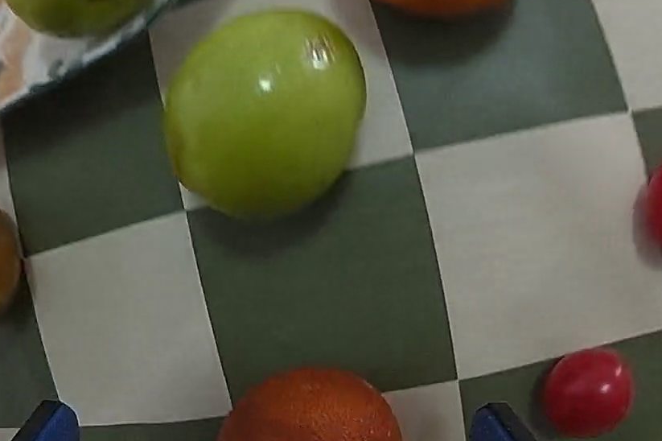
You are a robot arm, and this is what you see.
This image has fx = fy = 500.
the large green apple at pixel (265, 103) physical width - 5.0 centimetres.
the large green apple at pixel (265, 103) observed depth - 11.3 centimetres.
